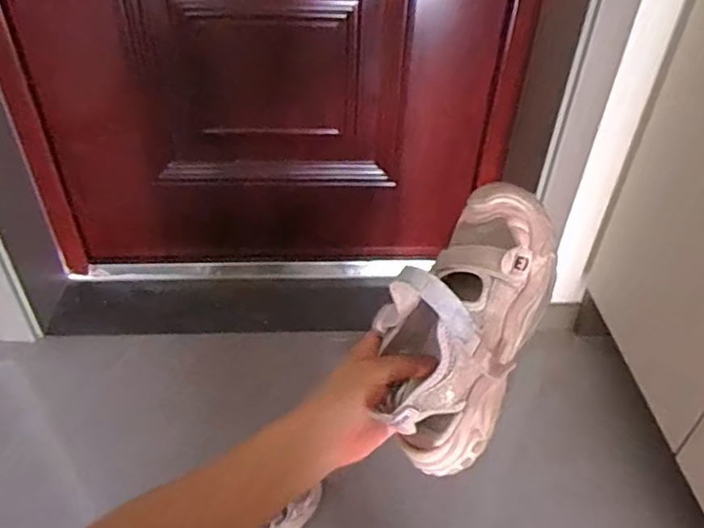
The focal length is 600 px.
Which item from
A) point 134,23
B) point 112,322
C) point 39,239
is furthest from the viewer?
point 112,322

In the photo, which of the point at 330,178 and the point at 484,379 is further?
the point at 330,178

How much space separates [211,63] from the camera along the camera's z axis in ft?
4.216

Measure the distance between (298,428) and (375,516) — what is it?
68.5 centimetres

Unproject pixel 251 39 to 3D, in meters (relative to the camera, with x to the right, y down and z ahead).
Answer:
(-0.213, -0.476, 1.271)

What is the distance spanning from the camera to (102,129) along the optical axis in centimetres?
129.3

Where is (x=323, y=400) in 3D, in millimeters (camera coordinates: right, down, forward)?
(-21, 102, 449)

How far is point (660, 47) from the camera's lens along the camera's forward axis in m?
0.938

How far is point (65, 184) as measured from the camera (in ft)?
4.318

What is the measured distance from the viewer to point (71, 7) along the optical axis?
46.12 inches

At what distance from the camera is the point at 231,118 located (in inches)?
53.80

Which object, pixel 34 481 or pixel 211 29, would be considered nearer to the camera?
pixel 34 481

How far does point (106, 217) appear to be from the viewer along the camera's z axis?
1409 mm

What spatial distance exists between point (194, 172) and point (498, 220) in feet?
3.430

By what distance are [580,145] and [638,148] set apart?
0.375 ft

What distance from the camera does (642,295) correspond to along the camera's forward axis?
1195 millimetres

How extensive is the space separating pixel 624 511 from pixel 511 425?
0.805ft

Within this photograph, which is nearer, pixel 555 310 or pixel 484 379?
pixel 484 379

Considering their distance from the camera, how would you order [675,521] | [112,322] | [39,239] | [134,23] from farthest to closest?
[112,322]
[39,239]
[134,23]
[675,521]

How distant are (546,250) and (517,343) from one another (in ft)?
0.238

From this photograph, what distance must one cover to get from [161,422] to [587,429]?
2.754 ft

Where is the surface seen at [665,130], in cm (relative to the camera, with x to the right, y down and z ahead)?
(53.7, -22.9, 102.6)

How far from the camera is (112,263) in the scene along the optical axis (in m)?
1.471
